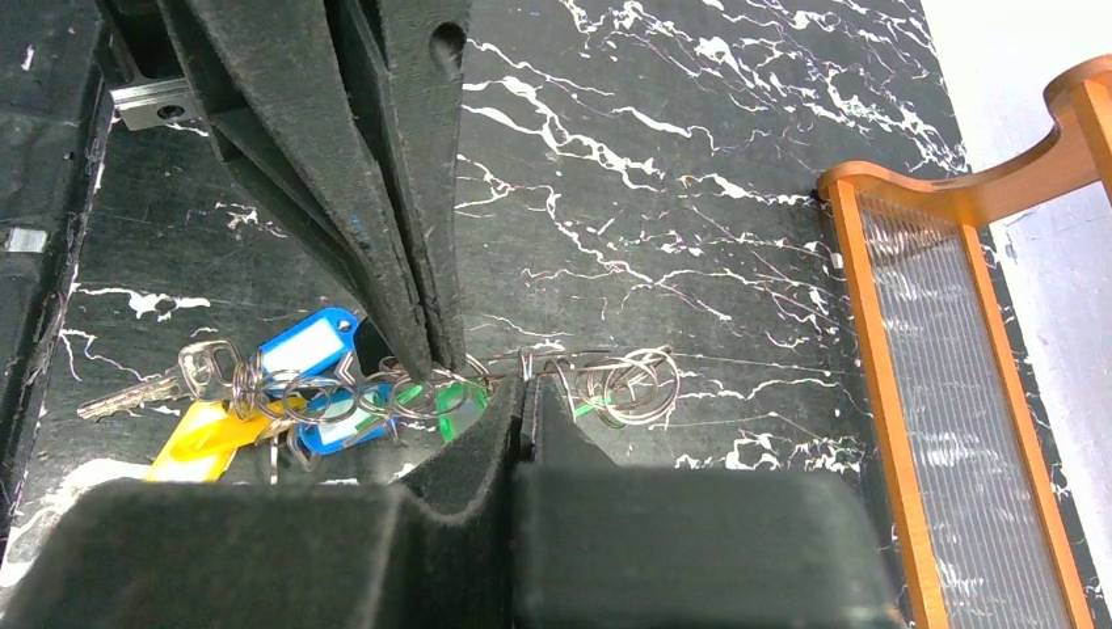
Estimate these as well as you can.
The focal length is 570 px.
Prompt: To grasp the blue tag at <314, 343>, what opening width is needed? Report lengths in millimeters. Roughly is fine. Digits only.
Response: 22

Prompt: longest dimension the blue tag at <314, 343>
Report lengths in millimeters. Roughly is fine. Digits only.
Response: 40

